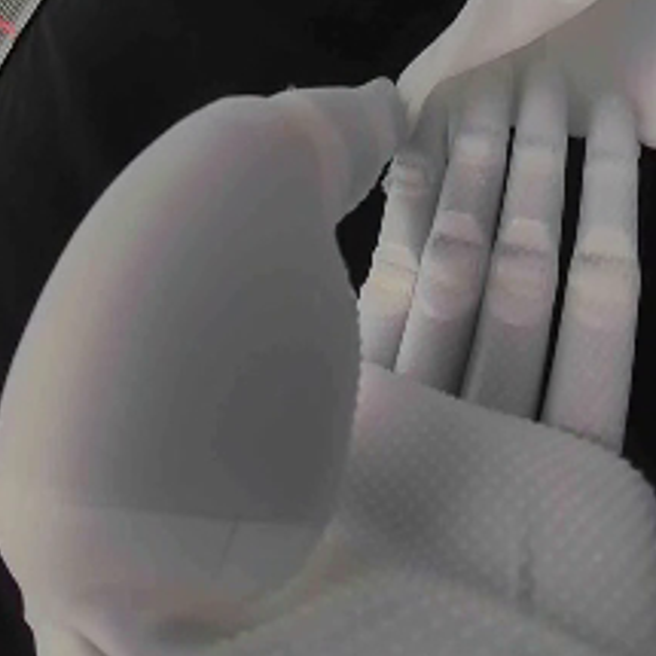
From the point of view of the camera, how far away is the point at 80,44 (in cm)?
83.7

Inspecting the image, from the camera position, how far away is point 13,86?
0.886 meters

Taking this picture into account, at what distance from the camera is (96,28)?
0.830 metres

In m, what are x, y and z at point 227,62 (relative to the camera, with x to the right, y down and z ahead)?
(-0.204, -0.420, 0.734)

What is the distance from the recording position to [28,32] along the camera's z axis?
0.902 m

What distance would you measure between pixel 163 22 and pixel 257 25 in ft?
0.841

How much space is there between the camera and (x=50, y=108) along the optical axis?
83.5cm

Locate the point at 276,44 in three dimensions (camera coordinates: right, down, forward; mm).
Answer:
(-100, -439, 714)

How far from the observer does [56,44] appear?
0.860 meters

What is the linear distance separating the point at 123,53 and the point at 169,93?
19.5 cm

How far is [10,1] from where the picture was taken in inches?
32.82

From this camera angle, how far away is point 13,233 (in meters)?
0.817

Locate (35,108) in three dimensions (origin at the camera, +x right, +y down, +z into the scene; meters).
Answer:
(-0.783, -0.416, 0.849)

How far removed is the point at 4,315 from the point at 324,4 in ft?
3.030

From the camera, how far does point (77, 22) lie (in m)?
0.852
